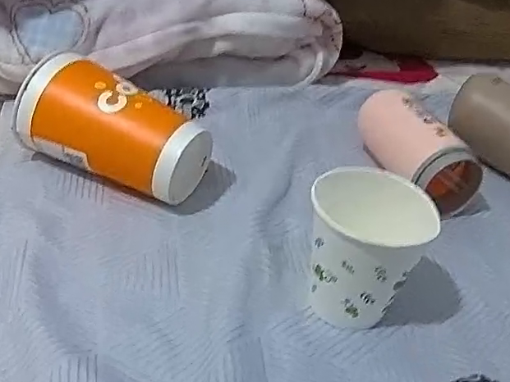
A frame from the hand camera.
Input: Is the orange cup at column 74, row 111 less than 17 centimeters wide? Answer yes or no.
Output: Yes
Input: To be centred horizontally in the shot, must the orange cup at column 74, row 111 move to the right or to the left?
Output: Right
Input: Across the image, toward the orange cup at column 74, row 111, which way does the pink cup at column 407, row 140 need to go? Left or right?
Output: Left
